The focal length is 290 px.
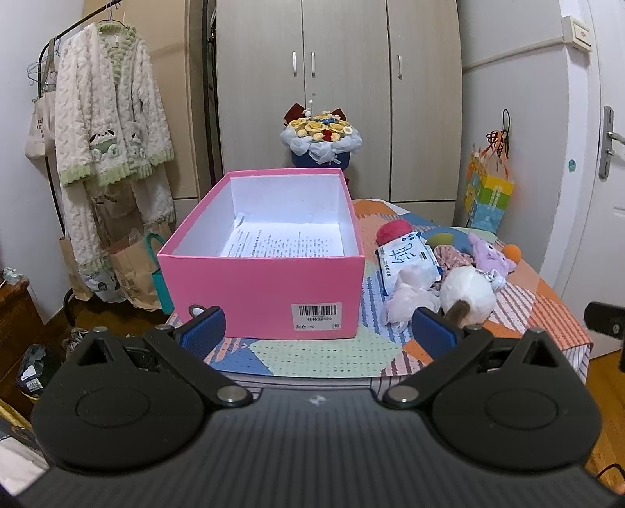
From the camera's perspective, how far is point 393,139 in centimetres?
114.2

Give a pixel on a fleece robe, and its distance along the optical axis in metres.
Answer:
(109, 129), 0.789 metres

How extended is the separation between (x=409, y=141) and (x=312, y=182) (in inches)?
32.35

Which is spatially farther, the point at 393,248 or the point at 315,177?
the point at 315,177

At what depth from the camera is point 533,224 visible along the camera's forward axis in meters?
0.713

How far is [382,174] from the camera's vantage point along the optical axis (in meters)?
1.203

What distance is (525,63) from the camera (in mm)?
618

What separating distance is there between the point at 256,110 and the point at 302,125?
0.293m

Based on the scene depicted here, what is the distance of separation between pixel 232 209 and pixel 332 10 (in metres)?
0.966

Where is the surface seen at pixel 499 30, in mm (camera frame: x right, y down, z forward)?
(687, -782, 700)

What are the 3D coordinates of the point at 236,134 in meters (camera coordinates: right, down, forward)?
(-0.315, -0.428, 1.092)

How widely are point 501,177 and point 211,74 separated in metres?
1.281

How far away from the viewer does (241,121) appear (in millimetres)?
1073

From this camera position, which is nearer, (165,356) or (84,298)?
(165,356)

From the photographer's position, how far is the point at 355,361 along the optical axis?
276 millimetres

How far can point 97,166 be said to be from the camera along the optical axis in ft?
2.558

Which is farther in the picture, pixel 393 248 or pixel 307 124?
pixel 307 124

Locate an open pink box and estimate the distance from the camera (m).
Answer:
(262, 281), 0.267 m

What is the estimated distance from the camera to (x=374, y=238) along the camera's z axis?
523 mm
